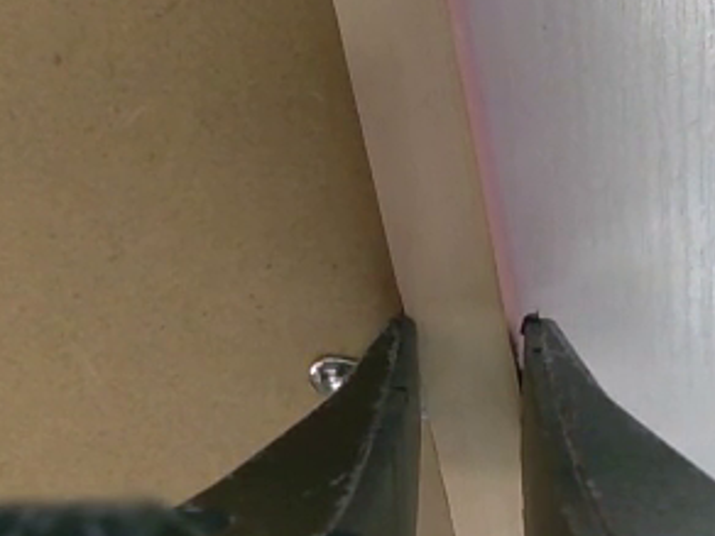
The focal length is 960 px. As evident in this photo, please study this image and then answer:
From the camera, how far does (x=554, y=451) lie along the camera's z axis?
93 mm

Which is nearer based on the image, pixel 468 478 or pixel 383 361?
pixel 383 361

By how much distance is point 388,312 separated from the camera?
6.37 inches

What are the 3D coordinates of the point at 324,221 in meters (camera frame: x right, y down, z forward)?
(-0.005, -0.008, 0.157)

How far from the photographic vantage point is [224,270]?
164 millimetres

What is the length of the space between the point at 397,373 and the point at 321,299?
44 millimetres

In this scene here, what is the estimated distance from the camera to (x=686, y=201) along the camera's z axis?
0.14 m

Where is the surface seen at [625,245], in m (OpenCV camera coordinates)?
(0.043, -0.004, 0.150)

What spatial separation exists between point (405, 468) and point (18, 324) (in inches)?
3.70

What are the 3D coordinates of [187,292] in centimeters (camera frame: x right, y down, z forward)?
(-2.8, 0.4, 16.7)

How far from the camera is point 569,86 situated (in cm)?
14.2

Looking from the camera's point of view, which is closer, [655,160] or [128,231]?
[655,160]

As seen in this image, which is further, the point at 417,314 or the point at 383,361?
the point at 417,314

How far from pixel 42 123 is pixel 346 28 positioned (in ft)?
0.17

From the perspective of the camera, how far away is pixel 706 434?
6.33 inches

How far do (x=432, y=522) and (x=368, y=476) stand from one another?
91mm

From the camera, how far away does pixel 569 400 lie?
107mm

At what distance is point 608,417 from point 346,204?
0.07 meters

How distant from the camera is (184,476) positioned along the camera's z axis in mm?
182

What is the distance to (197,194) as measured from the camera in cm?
16.0

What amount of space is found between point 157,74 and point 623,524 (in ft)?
0.35
